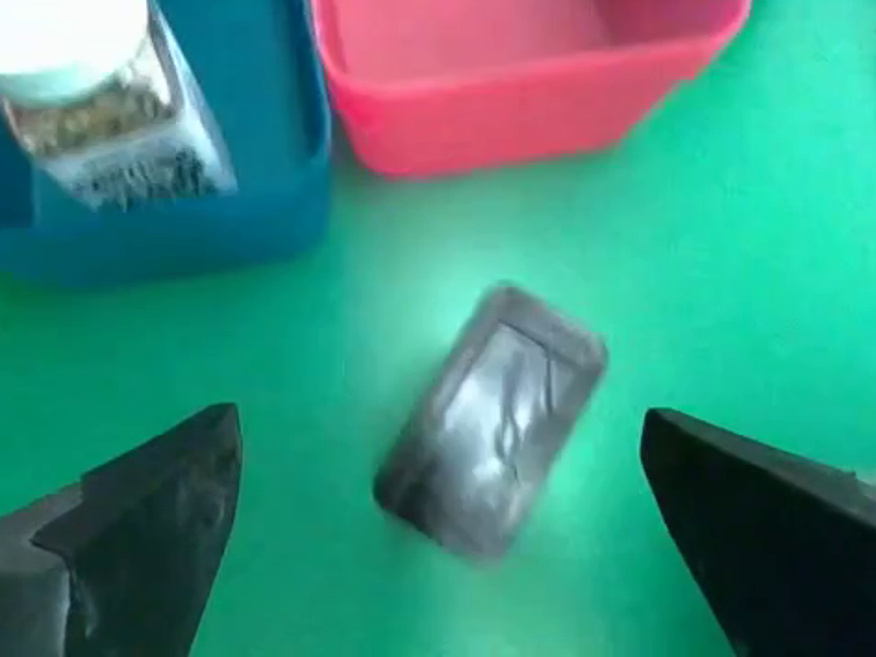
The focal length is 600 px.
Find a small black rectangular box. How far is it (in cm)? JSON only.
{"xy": [495, 445], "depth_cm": 12.9}
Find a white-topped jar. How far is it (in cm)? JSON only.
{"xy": [69, 84], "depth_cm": 12.7}
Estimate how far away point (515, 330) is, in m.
0.135
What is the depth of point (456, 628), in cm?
19.6
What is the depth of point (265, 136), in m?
0.235
